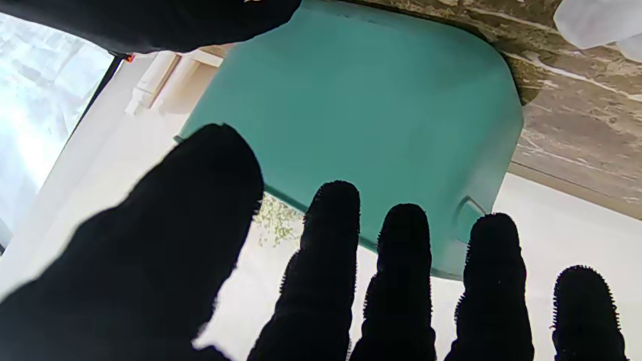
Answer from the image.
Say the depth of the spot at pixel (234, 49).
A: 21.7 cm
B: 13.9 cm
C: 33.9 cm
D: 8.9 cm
C
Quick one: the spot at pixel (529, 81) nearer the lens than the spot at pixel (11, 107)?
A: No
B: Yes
B
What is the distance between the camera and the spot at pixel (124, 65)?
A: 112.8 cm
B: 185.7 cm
A
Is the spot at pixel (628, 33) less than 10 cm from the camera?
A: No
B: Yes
A
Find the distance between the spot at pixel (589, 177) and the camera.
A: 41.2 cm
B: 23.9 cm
A
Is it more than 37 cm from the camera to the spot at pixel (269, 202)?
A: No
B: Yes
B
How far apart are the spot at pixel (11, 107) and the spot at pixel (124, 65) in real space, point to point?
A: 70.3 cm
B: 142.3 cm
B
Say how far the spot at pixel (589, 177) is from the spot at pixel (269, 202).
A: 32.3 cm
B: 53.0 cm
B
